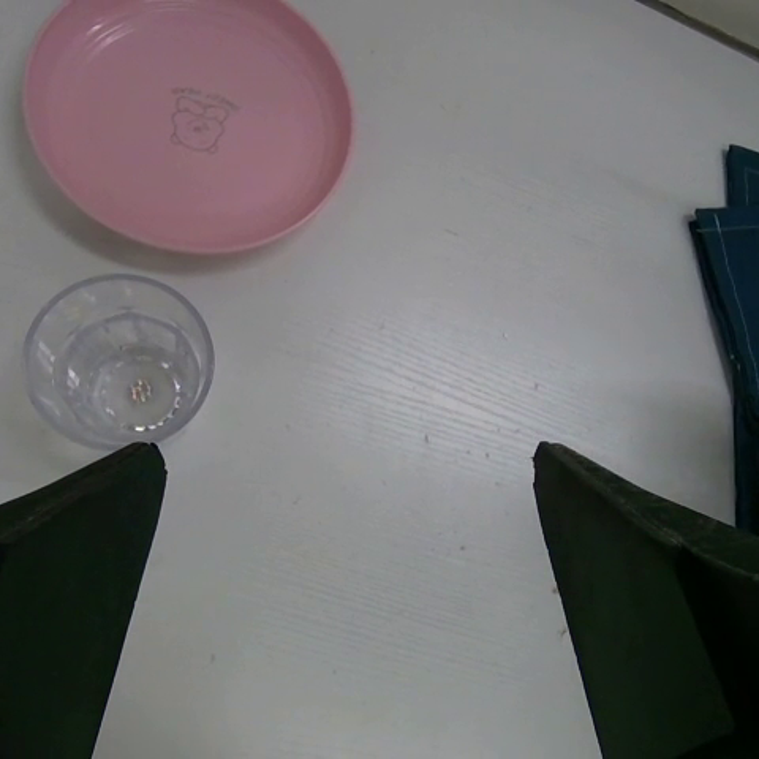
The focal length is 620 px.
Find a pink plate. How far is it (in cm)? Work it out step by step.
Pixel: (193, 119)
Endpoints: (29, 126), (351, 126)
Apparent size = 351 - 29 = 322 px
Real size ≈ 19.9 cm
Distance = focal length · real size / apparent size = 620 · 19.9 / 322 = 38.3 cm
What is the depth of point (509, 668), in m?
0.386
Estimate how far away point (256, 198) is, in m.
0.404
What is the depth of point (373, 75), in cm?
44.4
